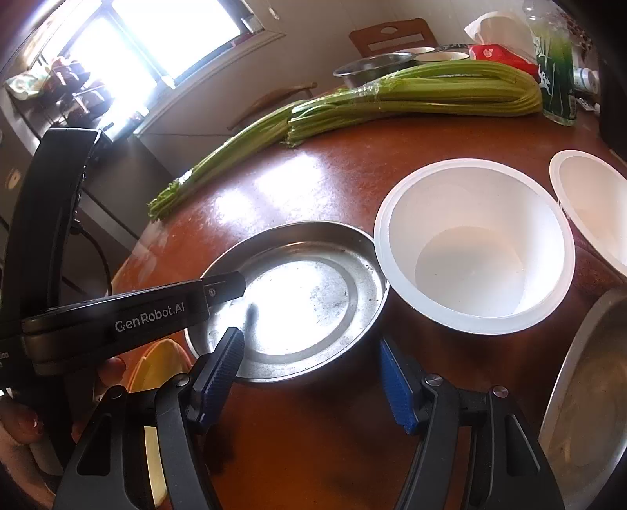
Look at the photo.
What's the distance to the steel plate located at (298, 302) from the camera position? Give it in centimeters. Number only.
15.9
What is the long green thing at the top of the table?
It looks like a bundle of celery or similar green stalks in clear plastic wrap.
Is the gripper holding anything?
No, its jaws are open and nothing is held between them.
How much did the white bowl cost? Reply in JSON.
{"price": null, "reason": "can't tell from a photo"}
